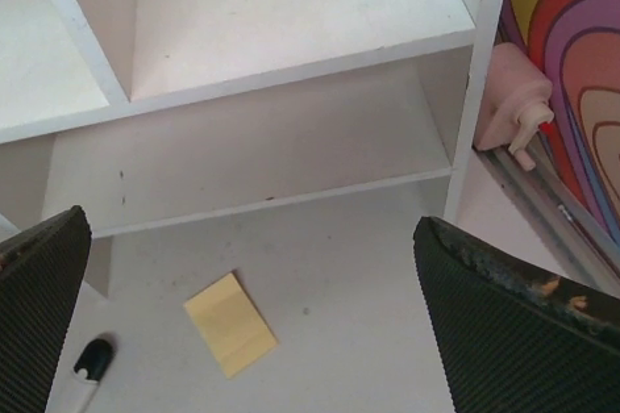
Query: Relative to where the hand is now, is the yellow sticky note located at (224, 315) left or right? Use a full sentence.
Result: For alignment with the yellow sticky note located at (224, 315), the direction of travel is left.
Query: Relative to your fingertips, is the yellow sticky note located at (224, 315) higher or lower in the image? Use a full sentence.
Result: In the image, the yellow sticky note located at (224, 315) appears lower than the fingertips.
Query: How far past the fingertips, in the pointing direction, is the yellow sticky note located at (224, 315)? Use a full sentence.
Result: Moving straight along its axis, the tool tip reaches the level of the yellow sticky note located at (224, 315) after 10.8 centimetres.
